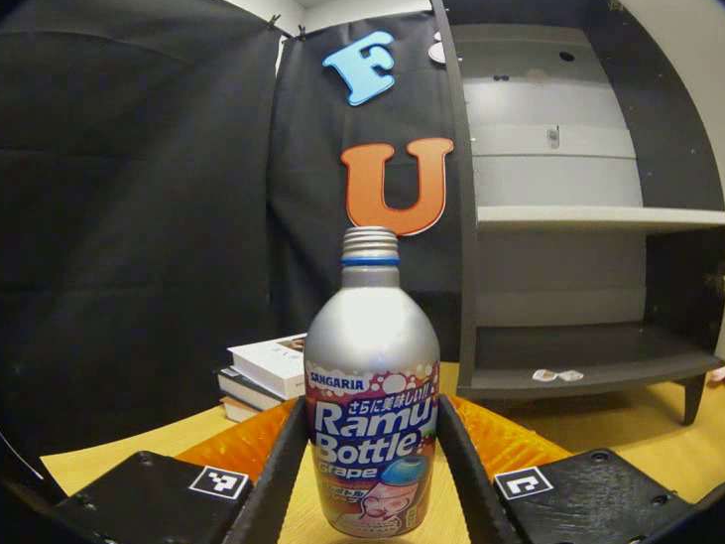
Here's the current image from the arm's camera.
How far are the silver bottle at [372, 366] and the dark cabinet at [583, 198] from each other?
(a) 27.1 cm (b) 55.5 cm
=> (b) 55.5 cm
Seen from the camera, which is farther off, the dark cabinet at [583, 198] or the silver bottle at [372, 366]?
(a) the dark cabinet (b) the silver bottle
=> (a) the dark cabinet
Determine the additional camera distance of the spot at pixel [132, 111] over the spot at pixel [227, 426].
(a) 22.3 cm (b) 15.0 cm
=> (b) 15.0 cm
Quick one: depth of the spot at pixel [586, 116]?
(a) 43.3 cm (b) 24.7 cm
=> (a) 43.3 cm
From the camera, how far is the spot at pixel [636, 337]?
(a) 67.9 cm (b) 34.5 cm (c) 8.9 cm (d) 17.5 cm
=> (b) 34.5 cm
